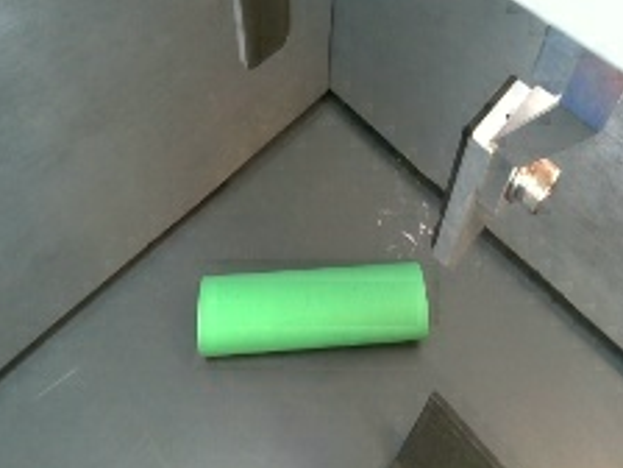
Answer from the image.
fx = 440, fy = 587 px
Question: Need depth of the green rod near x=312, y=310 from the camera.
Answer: 28.4 cm

